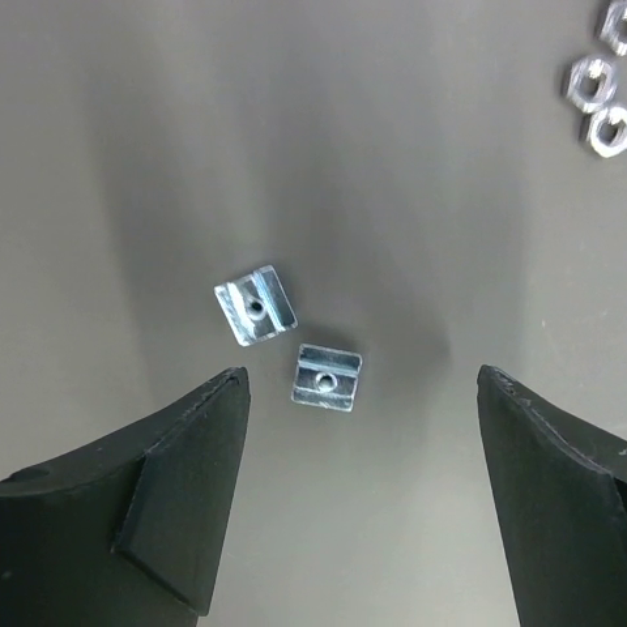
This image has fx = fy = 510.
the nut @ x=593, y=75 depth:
14.4 centimeters
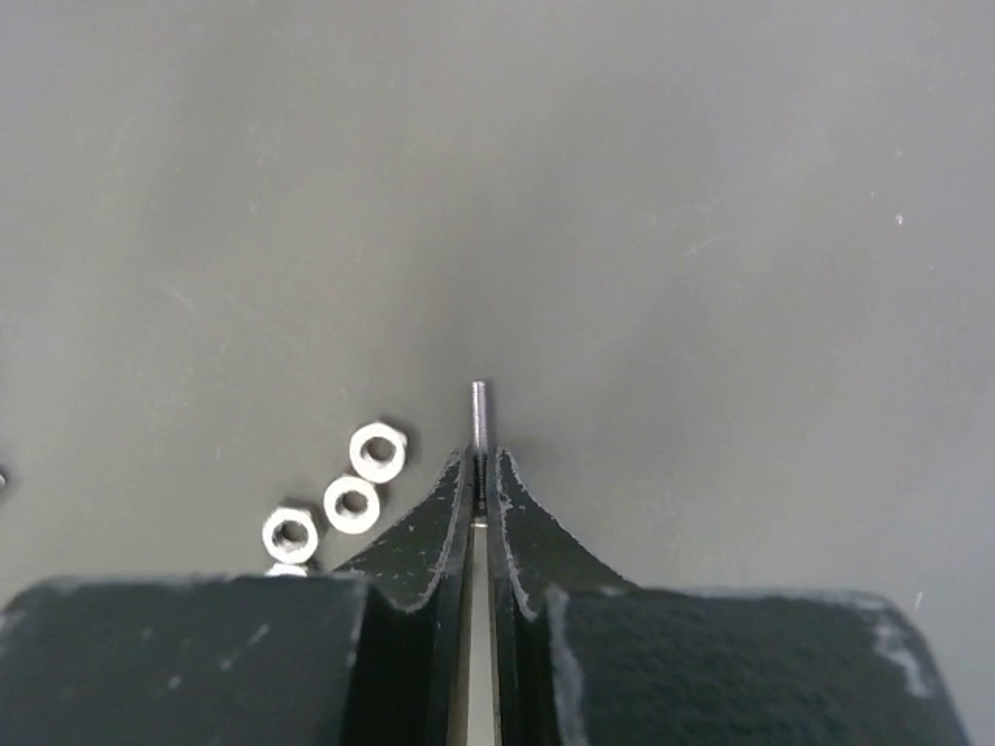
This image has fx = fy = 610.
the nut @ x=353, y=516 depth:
15.0 centimeters
